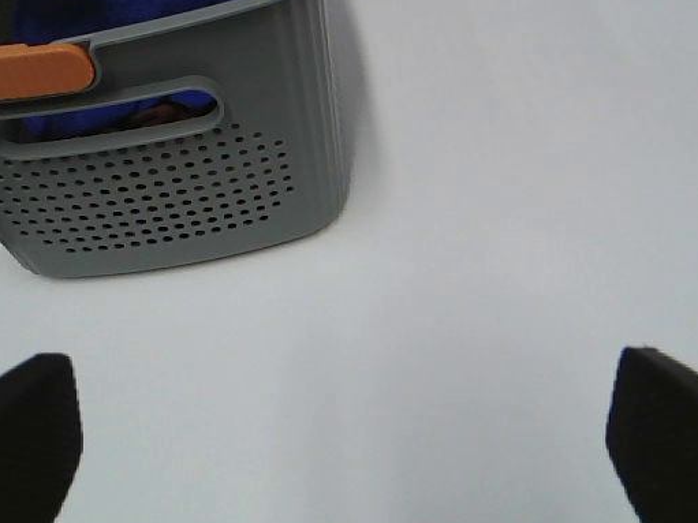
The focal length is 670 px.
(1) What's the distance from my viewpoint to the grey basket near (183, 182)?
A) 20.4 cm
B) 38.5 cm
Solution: B) 38.5 cm
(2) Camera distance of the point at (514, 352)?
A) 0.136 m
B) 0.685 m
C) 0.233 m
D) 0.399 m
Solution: D) 0.399 m
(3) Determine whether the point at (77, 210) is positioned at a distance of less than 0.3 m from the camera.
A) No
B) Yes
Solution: A) No
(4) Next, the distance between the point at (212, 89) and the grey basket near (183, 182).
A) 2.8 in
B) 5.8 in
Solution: A) 2.8 in
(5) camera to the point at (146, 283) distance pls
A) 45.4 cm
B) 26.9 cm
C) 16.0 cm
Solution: A) 45.4 cm
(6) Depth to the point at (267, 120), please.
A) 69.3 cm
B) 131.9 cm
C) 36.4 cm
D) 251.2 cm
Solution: C) 36.4 cm
